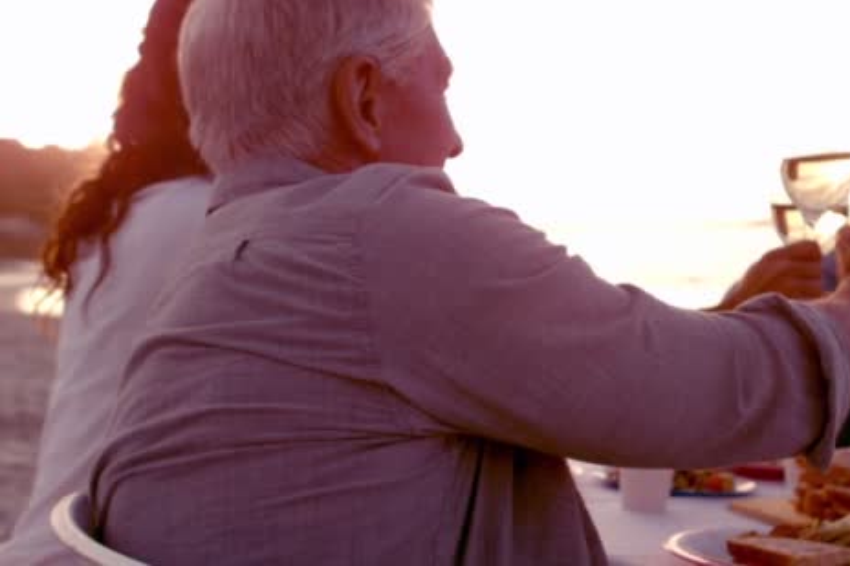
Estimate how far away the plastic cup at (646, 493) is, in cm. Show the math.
Edge pixels: (618, 486), (672, 486)
Physical size ≈ 10.5 cm
Apparent size = 672 − 618 = 54 px
Focal length ≈ 1330 px
Depth = focal length × physical size ÷ apparent size = 1330 × 10.5 ÷ 54 = 258.6 cm
